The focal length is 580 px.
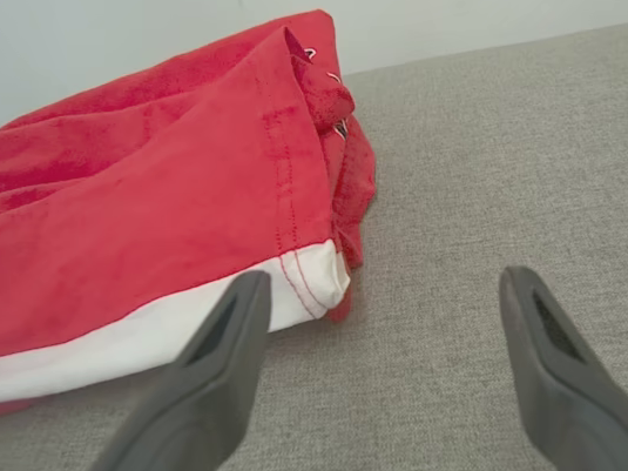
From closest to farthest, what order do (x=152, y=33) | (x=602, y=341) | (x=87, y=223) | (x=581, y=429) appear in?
(x=581, y=429) → (x=602, y=341) → (x=87, y=223) → (x=152, y=33)

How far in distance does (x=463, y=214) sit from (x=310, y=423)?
0.11 m

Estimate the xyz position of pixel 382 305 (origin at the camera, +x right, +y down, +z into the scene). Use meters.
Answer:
(0.025, 0.026, 0.207)

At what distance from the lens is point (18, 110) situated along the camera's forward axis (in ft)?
2.26

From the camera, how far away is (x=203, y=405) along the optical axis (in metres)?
0.08

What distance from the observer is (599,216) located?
212mm

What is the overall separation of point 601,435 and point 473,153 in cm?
21.9

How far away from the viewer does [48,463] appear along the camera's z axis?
0.648 feet

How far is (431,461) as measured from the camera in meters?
0.16

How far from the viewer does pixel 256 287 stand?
0.349 ft

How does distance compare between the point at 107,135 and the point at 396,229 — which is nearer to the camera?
the point at 396,229

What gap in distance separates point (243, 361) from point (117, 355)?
0.374ft

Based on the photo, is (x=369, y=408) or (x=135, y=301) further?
(x=135, y=301)

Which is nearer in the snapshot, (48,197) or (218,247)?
(218,247)

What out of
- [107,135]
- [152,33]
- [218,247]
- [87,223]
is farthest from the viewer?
[152,33]

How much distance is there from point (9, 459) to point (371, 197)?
0.549ft

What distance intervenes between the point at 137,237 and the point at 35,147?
0.439 ft

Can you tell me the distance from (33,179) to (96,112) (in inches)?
1.78

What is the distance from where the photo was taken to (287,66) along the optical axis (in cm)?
22.6

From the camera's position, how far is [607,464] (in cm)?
6.4

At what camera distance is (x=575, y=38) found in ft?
1.28

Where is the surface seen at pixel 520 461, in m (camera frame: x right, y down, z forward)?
(0.057, 0.063, 0.150)

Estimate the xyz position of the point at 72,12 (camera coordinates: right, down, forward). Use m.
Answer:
(-0.237, -0.221, 0.621)
